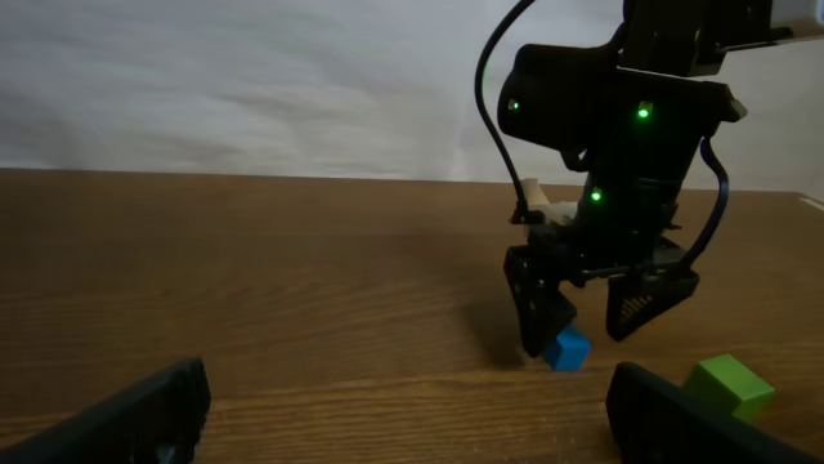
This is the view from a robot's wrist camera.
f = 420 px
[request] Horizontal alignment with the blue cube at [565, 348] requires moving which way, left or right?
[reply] right
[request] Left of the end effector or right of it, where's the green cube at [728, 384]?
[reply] right
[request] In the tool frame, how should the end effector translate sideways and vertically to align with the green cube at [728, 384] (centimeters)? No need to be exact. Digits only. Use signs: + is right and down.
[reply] 20, 13
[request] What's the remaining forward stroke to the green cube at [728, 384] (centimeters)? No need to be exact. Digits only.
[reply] 13
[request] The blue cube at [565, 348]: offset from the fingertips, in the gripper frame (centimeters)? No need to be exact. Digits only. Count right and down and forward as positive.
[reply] 13, 16, 20
